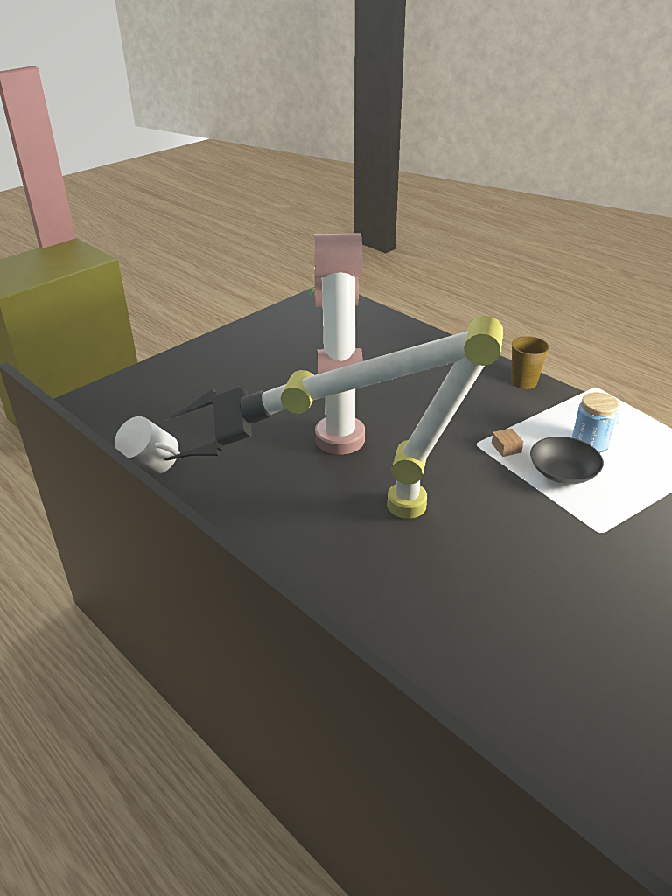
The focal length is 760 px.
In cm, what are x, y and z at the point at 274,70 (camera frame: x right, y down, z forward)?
(-43.4, -265.4, 531.0)

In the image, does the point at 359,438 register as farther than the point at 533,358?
No

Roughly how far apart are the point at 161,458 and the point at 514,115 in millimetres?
4021

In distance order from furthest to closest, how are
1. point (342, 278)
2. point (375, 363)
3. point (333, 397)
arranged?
point (333, 397) → point (342, 278) → point (375, 363)

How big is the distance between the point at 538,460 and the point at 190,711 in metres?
0.990

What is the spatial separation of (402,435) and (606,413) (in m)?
0.428

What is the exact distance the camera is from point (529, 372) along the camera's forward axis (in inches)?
70.00

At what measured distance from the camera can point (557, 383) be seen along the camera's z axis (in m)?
1.833

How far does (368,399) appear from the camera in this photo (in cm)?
178.4

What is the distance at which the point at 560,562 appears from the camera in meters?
1.360

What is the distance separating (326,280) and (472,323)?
345 millimetres

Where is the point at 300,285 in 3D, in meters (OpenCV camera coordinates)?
(-0.178, -0.815, 3.791)

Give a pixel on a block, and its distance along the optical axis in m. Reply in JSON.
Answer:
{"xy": [507, 442], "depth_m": 1.595}

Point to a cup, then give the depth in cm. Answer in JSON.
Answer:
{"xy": [528, 360], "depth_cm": 175.6}

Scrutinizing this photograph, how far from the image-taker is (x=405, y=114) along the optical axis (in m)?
4.995

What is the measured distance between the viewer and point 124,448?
1497mm

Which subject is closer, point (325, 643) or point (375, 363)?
point (325, 643)

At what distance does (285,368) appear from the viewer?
6.222 ft

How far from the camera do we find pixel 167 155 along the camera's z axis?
556.2 centimetres
